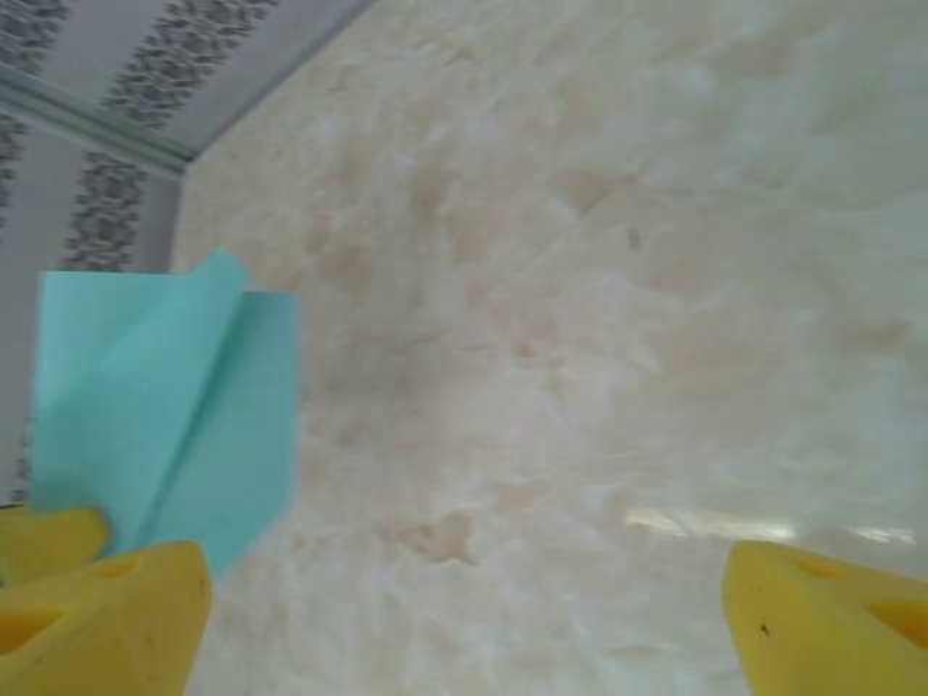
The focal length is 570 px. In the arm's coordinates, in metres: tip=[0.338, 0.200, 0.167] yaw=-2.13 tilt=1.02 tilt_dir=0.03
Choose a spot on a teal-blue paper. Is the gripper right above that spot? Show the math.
Teal-blue paper: at (166, 395)
Going straight down, the gripper lands at: (756, 557)
Offset right in the image ≈ -0.153 m
Offset up in the image ≈ 0.058 m
Image right, in the arm's axes = (cos(yaw), sin(yaw)) = (cos(-2.13), sin(-2.13)) = (-0.531, -0.848)
Image up, in the arm's axes = (-sin(yaw), cos(yaw)) = (0.848, -0.531)
Move = offset right × image right + offset up × image up = -0.153 × (-0.531, -0.848) + 0.058 × (0.848, -0.531) = (0.130, 0.099) m
Target = tip + move = (0.338, 0.200) + (0.130, 0.099) = (0.468, 0.299) m
Length of the move = √(0.130² + 0.099²) = 0.163 m
Lined up (within 0.02 m)? 0.163 ≥ 0.02, so no
